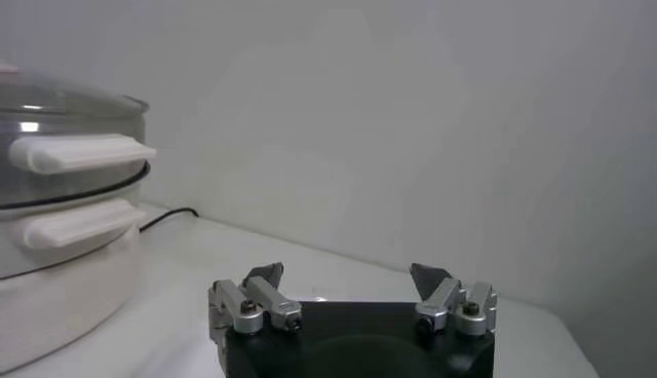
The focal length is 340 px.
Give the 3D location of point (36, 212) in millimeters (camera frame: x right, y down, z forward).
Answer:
(-222, 16, 250)

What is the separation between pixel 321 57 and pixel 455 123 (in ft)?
0.75

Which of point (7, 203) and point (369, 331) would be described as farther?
point (7, 203)

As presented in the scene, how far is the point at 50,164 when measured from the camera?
8.97 inches

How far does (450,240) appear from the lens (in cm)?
54.1

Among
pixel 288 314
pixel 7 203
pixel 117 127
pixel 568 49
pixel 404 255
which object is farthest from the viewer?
pixel 404 255

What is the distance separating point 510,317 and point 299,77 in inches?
19.13

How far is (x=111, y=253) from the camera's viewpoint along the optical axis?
338 millimetres

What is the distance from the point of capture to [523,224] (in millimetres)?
506

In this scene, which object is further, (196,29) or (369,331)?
(196,29)

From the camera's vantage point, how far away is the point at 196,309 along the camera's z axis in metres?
0.39

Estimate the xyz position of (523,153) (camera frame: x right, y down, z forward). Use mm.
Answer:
(275, -53, 482)

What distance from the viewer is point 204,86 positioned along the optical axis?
590mm

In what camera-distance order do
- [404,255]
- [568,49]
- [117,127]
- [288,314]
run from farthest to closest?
[404,255] → [568,49] → [117,127] → [288,314]

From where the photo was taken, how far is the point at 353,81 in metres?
0.52

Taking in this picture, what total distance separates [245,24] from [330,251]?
40.6 centimetres

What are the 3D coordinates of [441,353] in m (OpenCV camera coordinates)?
(0.043, 0.063, 0.130)

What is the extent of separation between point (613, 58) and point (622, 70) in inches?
0.78

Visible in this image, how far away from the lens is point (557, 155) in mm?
471

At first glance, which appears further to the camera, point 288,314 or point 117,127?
point 117,127

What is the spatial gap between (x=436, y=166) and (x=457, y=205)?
69 mm

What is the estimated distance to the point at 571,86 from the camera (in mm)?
448

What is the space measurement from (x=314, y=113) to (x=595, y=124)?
399 millimetres
